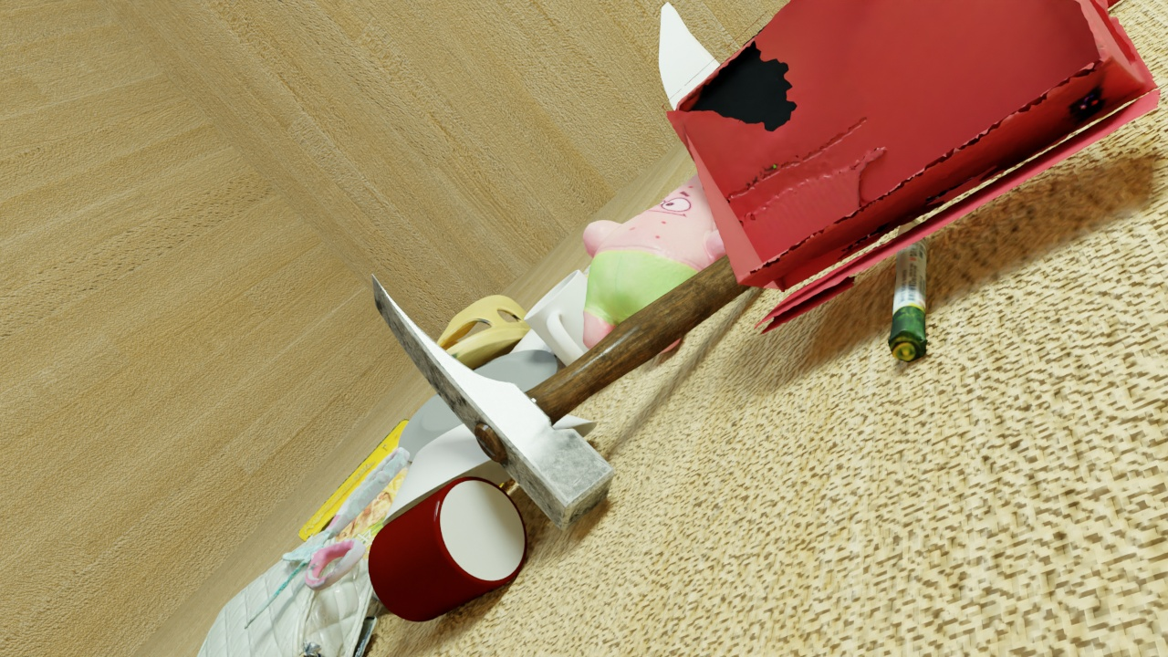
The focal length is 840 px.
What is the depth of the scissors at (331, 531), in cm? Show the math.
Opposite edges: (410, 458), (247, 622)
Actual span across the line of sight ≈ 17.3 cm
Span in the image = √((410 - 247)² + (622 - 458)²) = 231 px
Depth = focal length · actual span / span in the image = 840 · 17.3 / 231 = 62.9 cm
